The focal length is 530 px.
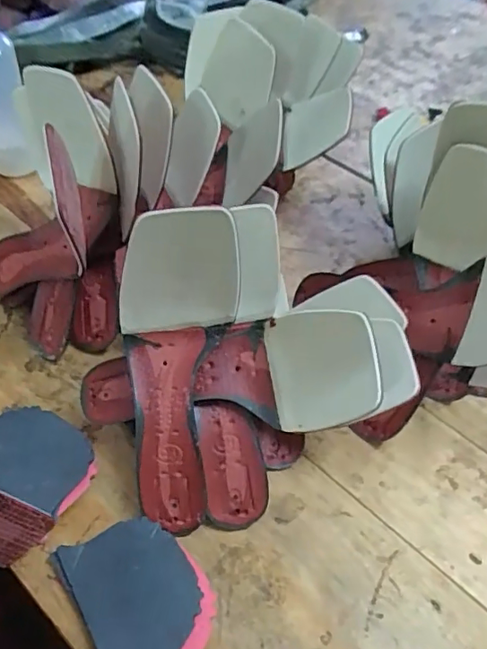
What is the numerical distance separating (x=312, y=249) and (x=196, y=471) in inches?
12.69

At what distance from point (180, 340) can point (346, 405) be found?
0.132 metres

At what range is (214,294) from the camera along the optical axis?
384 mm

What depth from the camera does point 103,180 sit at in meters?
0.463

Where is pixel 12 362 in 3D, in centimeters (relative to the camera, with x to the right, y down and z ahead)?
(-21.8, 3.6, 48.0)

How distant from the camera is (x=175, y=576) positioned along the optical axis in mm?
356

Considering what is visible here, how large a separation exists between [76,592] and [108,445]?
0.130 meters

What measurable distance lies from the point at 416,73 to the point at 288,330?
2.317 feet

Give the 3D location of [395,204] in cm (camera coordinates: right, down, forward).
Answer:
(13.7, -10.5, 53.7)

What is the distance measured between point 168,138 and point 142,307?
0.552ft

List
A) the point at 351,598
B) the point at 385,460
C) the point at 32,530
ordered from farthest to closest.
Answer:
the point at 385,460, the point at 351,598, the point at 32,530

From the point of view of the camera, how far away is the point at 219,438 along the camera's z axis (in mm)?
403

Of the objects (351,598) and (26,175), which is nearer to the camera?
(351,598)

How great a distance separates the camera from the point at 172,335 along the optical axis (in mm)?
401

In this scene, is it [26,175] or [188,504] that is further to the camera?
[26,175]

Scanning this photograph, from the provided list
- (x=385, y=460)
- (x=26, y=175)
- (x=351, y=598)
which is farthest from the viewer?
(x=26, y=175)

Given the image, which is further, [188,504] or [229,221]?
[188,504]

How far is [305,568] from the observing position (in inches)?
15.21

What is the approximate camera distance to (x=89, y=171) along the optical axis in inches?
18.36

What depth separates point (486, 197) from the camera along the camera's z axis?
1.493ft

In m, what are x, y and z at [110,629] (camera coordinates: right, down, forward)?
(-0.090, 0.208, 0.326)

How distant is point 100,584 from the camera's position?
13.49 inches

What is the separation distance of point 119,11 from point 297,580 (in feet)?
2.949
